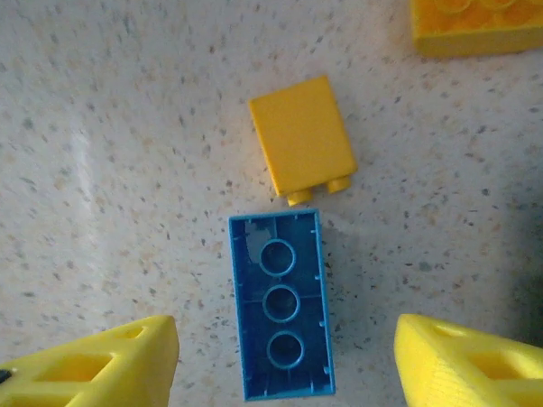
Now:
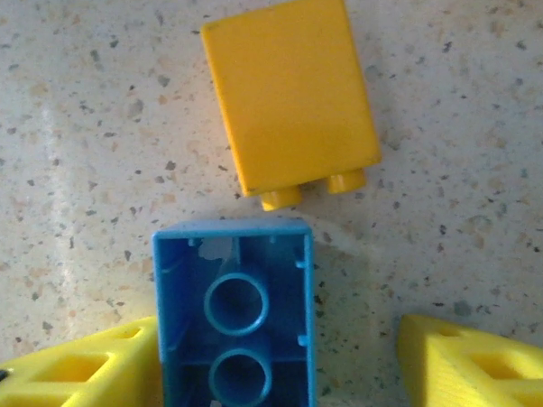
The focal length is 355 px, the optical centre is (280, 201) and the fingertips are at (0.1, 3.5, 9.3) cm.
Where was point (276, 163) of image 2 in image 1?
[295, 175]
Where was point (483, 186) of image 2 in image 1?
[430, 184]
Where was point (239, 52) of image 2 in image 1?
[270, 114]
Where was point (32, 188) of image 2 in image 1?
[143, 202]
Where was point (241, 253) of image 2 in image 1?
[277, 229]
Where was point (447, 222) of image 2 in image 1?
[409, 209]
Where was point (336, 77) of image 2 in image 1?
[327, 123]
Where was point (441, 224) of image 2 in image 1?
[405, 210]
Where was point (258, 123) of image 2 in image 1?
[283, 151]
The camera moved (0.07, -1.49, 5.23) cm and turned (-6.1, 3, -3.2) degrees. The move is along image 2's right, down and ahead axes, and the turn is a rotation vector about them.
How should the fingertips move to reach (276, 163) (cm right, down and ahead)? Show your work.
Match in image 1: (295, 175)
Lens distortion: small
Corrected for the turn = (295, 175) rotated by (6.1, -3, 3.2) degrees = (279, 137)
Shift in y = 137 - 163 = -26 px
Pixels from centre = 137 - 201 = -64 px
Depth = (focal length × move down - pixels from centre × move ahead) / shift = (355 × (-1.49) - (-64) × 5.23) / (-26) = (-528.95 - (-334.72)) / (-26) = -194.23 / (-26) = 7.5 cm
Right of the camera = (x - centre x) × depth / focal length = (276 - 280) × 7.5 / 355 = -0.1 cm
Down from the camera = (y - centre y) × depth / focal length = (163 - 201) × 7.5 / 355 = -0.8 cm
Offset = (right, down, depth) - fingertips = (-0.1, -0.8, 7.5) - (0.1, 3.5, 9.3) = (-0.2, -4.3, -1.8) cm
Is that point where the fingertips would close? no
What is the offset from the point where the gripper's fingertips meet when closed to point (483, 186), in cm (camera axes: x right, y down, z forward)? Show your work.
Match in image 1: (430, 184)
Lens distortion: small
Corrected for the turn = (430, 184) rotated by (6.1, -3, 3.2) degrees = (412, 154)
Shift in x = 412 - 483 = -71 px
Pixels from centre = 412 - 280 = 132 px
Depth = (focal length × move right - pixels from centre × move ahead) / shift = (355 × 0.07 - 132 × 5.23) / (-71) = (24.85 - 690.36) / (-71) = -665.51 / (-71) = 9.4 cm
Right of the camera = (x - centre x) × depth / focal length = (483 - 280) × 9.4 / 355 = 5.4 cm
Down from the camera = (y - centre y) × depth / focal length = (186 - 201) × 9.4 / 355 = -0.4 cm
Offset = (right, down, depth) - fingertips = (5.4, -0.4, 9.4) - (0.1, 3.5, 9.3) = (5.3, -3.9, 0.1) cm
Is that point where the fingertips would close? no
